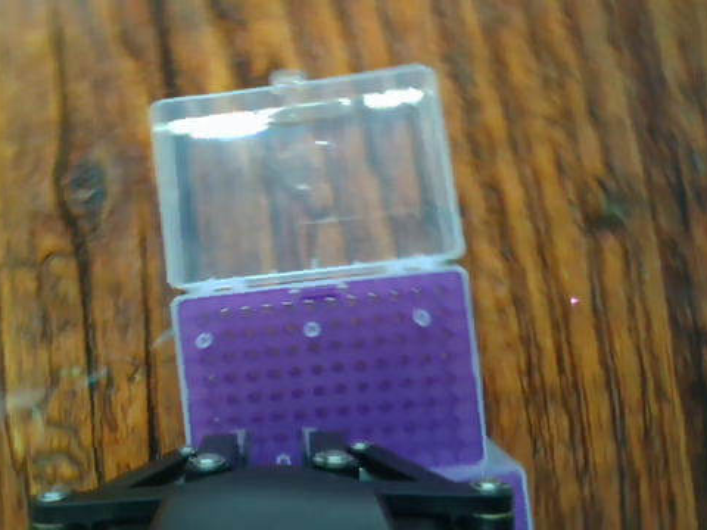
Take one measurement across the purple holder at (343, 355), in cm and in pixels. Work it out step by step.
True size: about 12.0 cm
Edge pixels: (182, 395), (477, 365)
Size in the image = sqrt((477 - 182)^2 + (395 - 365)^2) = 297 px
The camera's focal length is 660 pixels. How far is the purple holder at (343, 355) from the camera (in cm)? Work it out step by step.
Distance from the camera = focal length * true size / size in the image = 660 * 12.0 / 297 = 26.7 cm
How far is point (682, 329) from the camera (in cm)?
31.3
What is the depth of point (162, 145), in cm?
31.3
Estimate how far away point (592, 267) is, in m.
0.31
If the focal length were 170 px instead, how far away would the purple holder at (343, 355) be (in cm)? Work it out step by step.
Distance from the camera = focal length * true size / size in the image = 170 * 12.0 / 297 = 6.9 cm
